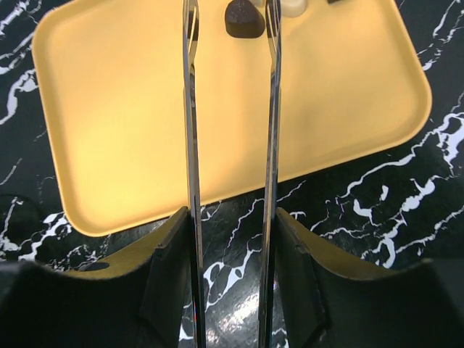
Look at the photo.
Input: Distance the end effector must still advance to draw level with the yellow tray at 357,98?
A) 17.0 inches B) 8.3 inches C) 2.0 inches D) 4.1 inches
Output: D
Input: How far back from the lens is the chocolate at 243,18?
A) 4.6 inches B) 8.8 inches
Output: B
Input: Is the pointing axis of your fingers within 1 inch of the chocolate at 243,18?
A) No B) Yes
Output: A
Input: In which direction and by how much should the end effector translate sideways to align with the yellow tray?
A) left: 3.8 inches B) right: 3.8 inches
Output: B
